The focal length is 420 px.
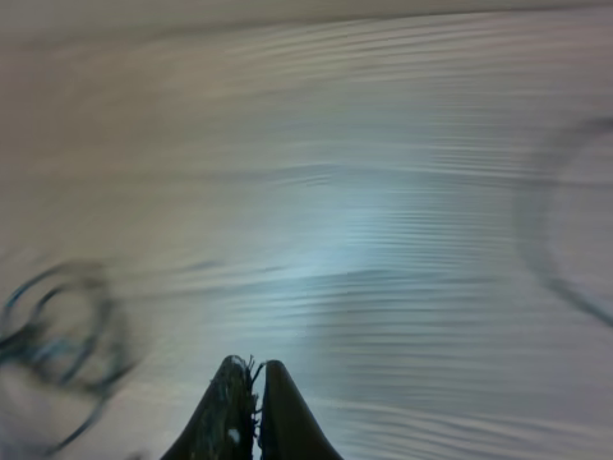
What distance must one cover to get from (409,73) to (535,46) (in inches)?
4.59

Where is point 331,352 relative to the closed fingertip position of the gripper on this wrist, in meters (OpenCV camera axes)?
(0.033, 0.078, 0.294)

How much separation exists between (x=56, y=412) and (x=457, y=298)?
1.345ft

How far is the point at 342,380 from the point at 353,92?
0.907ft

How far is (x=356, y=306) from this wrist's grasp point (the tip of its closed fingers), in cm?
30.5

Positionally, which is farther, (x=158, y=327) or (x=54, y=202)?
(x=54, y=202)

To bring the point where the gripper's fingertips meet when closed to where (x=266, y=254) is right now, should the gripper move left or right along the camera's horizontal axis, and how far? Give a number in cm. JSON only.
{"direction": "left", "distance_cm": 3.0}

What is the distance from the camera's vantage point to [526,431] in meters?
0.368

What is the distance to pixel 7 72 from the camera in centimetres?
45.6

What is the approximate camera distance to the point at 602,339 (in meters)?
0.374

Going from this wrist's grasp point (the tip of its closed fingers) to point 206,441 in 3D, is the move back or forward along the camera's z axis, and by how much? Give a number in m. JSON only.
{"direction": "back", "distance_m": 0.035}

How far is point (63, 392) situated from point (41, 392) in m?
0.025

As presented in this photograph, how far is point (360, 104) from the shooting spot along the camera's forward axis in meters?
0.417

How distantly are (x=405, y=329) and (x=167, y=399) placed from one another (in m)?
0.237

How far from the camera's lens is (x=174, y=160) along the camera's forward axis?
1.393 ft

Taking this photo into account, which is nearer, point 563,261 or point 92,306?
point 563,261

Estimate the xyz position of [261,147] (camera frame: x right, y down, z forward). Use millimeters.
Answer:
(-47, -84, 419)

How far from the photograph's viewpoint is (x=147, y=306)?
406 millimetres

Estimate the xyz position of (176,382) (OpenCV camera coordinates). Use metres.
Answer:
(-0.127, 0.149, 0.394)

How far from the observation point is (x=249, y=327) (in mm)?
396

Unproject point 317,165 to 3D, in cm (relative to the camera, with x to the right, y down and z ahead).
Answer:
(1.0, -6.4, 41.2)

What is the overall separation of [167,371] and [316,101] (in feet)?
1.007

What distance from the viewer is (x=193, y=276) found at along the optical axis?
1.334 feet

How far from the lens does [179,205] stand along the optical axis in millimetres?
418
